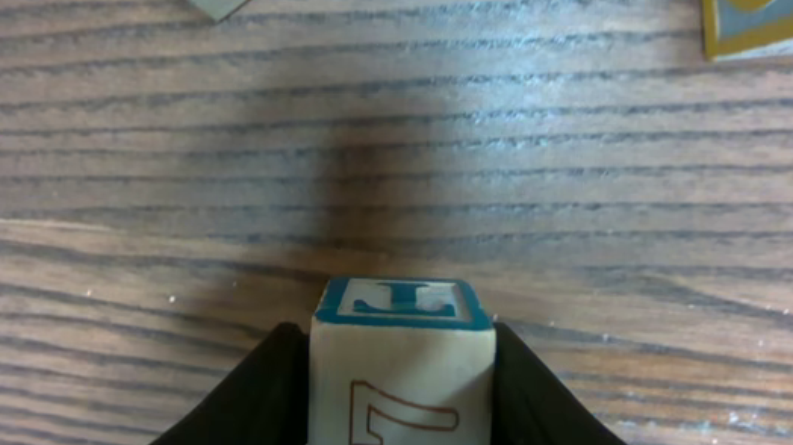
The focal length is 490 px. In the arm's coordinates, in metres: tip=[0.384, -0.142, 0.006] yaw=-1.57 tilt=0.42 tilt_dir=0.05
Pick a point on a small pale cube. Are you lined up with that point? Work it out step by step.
Small pale cube: at (403, 336)
Where the gripper would land: (375, 352)
Error right in the image ≈ 0.005 m
Error up in the image ≈ 0.010 m
Image right, in the arm's axes = (cos(yaw), sin(yaw)) = (cos(-1.57), sin(-1.57)) = (0.001, -1.000)
Image up, in the arm's axes = (-sin(yaw), cos(yaw)) = (1.000, 0.001)
Move = error right * image right + error up * image up = 0.005 * (0.001, -1.000) + 0.010 * (1.000, 0.001) = (0.010, -0.005) m
Target = tip + move = (0.384, -0.142) + (0.010, -0.005) = (0.394, -0.147) m
Length of the move = sqrt(0.010^2 + (-0.005)^2) = 0.011 m
Lined up (within 0.02 m)? 0.011 < 0.02, so yes
